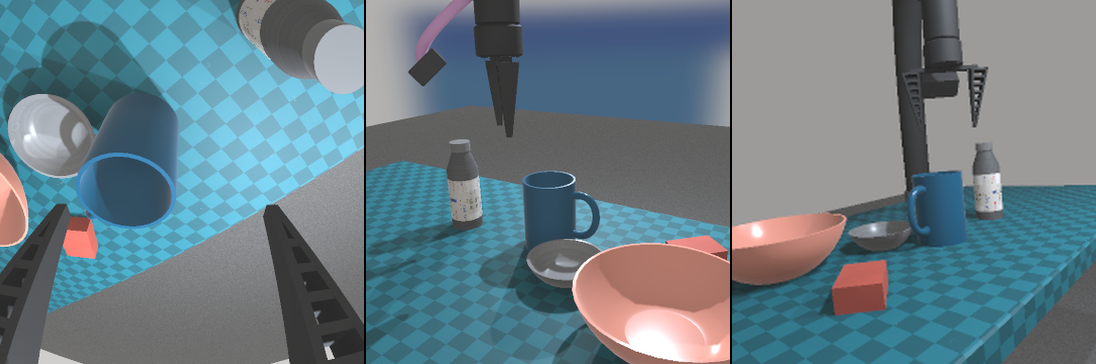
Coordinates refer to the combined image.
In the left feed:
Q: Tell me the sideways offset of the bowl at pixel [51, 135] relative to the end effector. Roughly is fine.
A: 13 cm left
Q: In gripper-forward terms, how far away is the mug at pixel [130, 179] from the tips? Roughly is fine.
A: 12 cm
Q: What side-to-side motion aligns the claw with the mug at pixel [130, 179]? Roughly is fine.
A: 4 cm left
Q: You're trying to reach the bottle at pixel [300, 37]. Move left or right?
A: Right
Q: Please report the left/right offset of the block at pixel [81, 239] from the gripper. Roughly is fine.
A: 12 cm left
